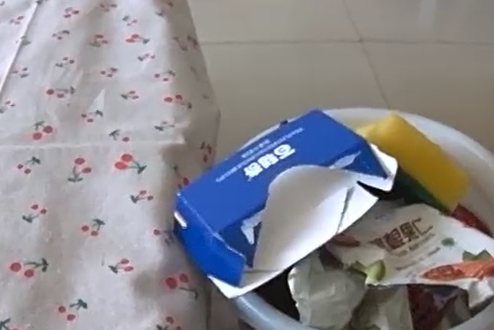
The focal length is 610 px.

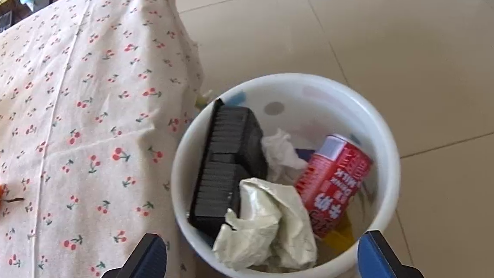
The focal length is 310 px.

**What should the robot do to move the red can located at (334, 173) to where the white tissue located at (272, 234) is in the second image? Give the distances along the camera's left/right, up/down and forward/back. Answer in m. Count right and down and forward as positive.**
[-0.054, 0.039, -0.045]

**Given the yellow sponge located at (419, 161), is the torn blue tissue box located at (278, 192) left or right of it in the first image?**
left

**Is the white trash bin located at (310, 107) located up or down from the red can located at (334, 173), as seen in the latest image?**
up

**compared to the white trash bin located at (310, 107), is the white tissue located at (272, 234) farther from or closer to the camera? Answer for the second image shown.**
closer

